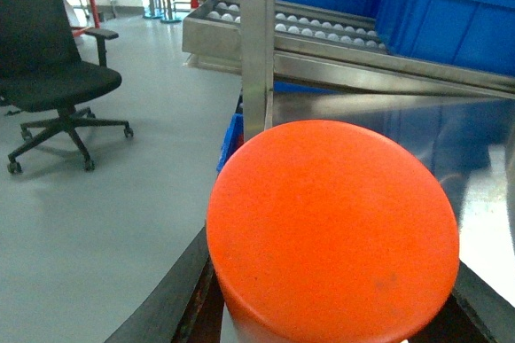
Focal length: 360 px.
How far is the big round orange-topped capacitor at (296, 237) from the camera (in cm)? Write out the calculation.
Actual span ≈ 4.5 cm
Edges: (207, 237), (457, 237)
Apparent span = 457 − 207 = 250 px
Distance from the camera = focal length × actual span ÷ apparent span = 360 × 4.5 ÷ 250 = 6.5 cm
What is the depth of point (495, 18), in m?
0.759
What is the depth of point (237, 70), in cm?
77.0
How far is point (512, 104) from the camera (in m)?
0.736
